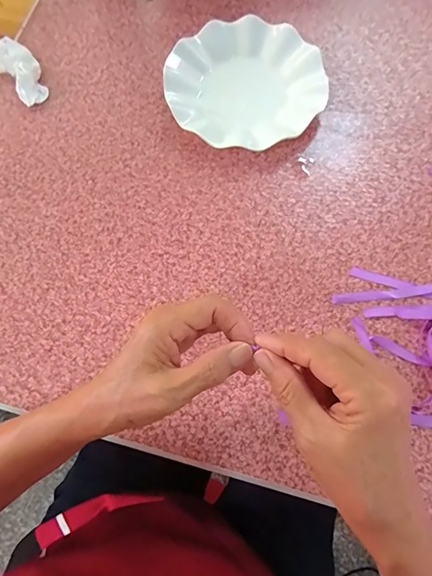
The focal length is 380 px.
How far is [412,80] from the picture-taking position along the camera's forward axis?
0.466 metres

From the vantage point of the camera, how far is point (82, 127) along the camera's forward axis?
0.462m

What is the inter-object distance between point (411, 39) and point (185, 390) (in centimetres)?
52.2

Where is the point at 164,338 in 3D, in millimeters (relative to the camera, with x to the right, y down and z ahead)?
(-34, 33, 254)

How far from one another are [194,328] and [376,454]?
0.133 m

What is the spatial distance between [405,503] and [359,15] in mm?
559

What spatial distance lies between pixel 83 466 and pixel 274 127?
503mm

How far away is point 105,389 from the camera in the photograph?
265 millimetres

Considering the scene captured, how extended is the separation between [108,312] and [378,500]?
0.287 meters

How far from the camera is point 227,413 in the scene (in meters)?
0.358

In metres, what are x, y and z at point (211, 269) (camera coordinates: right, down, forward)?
(-0.004, -0.020, 0.404)

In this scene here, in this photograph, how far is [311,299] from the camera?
0.388m

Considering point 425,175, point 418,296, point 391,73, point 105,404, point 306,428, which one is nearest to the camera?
point 306,428

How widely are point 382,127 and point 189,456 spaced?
16.47 inches

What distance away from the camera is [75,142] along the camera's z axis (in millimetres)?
457

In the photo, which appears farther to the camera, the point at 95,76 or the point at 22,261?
the point at 95,76

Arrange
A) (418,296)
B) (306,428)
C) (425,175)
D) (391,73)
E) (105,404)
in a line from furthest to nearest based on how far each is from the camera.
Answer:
(391,73) → (425,175) → (418,296) → (105,404) → (306,428)

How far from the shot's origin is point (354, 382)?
0.714 ft

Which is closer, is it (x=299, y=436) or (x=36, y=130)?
(x=299, y=436)

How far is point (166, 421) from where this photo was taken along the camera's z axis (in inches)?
14.09

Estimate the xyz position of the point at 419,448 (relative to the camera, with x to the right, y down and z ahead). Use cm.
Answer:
(18.5, 14.6, 34.2)

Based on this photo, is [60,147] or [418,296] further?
[60,147]

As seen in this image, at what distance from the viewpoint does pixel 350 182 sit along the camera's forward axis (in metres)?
0.427
